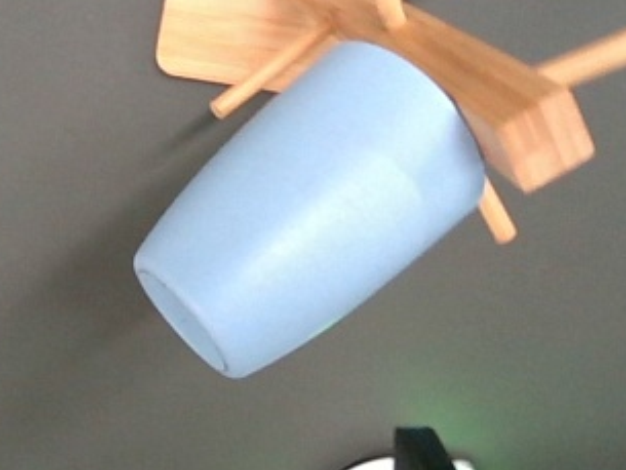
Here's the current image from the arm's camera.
<question>Compute the depth of pixel (518, 282) in camera coordinates.</question>
<answer>694 mm</answer>
<question>Do you think pixel (577, 132) or pixel (409, 298) is closer to the camera?</question>
<answer>pixel (577, 132)</answer>
<question>At what distance from the camera does pixel (237, 183) appear?</question>
<answer>254 mm</answer>
<question>In this picture, how far from the camera is pixel (261, 296)?</question>
<answer>243 mm</answer>
<question>distance camera pixel (329, 405)</question>
<answer>702 mm</answer>
<question>Tell me the distance from the viewpoint to pixel (417, 56).</question>
<answer>310 mm</answer>
<question>Estimate, in the real 3D scene, the distance from pixel (409, 298) to pixel (237, 183).</question>
<answer>437 mm</answer>
<question>Estimate the real-world distance between pixel (577, 132) and pixel (417, 56).</question>
<answer>80 mm</answer>
